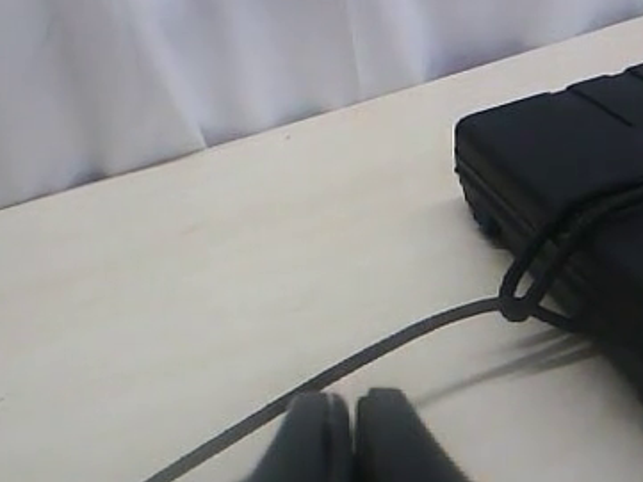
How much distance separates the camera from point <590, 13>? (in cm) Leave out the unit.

71.9

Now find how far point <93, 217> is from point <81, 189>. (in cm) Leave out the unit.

5.2

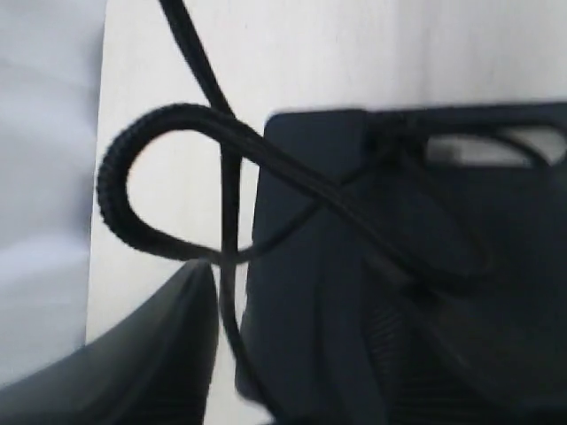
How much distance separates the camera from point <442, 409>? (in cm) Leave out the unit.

7.0

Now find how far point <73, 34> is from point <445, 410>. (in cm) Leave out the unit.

52.8

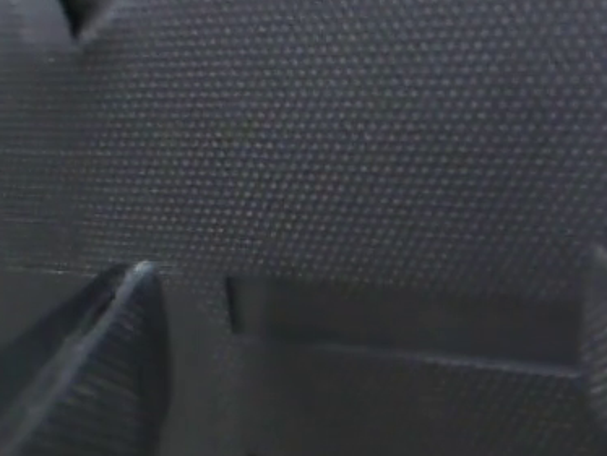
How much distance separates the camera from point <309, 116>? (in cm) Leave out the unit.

12.7

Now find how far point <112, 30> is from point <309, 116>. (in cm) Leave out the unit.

3.6

